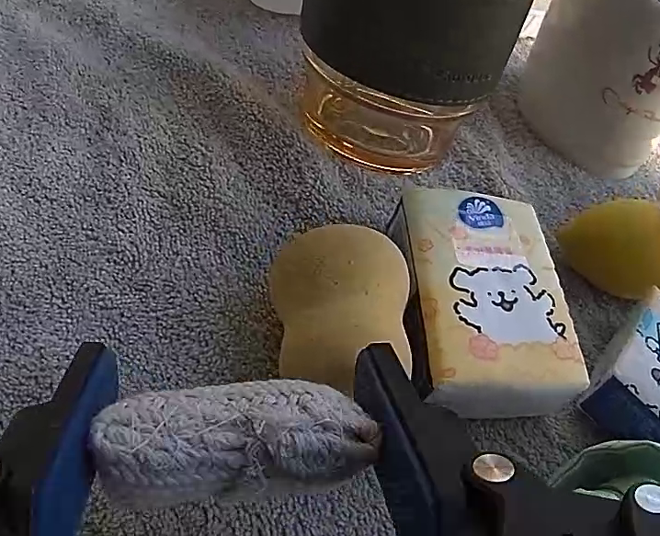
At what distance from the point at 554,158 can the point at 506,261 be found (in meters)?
0.125

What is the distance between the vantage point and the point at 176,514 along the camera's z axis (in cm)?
13.0

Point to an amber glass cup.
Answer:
[413,4]

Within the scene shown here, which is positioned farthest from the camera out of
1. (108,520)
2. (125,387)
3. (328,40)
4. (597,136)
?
(597,136)

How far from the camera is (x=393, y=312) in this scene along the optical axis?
14.9 cm

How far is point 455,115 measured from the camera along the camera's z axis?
211 millimetres

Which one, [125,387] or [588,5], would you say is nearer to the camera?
[125,387]

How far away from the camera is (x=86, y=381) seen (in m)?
0.095

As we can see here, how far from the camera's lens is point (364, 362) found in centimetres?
11.3

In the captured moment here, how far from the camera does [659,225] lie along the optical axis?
196 millimetres

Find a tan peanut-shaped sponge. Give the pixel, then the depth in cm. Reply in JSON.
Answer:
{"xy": [335, 293], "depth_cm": 14.5}

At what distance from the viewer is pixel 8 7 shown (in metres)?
0.257

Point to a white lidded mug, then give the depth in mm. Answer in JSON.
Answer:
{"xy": [620, 68], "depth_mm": 232}

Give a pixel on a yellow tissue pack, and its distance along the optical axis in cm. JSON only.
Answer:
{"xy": [491, 307], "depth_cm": 16.4}

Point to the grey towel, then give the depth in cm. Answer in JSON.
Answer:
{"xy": [17, 142], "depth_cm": 19.6}

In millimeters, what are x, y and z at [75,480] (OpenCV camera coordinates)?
(-40, 36, 81)

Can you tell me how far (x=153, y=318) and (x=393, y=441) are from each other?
0.096 m

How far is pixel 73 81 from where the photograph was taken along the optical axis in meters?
0.225

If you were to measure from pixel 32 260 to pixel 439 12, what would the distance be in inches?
6.13

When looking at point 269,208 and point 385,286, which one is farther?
point 269,208

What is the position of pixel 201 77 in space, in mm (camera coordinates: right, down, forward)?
(-57, -86, 241)

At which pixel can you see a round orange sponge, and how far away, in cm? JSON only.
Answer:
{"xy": [620, 245], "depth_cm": 19.8}
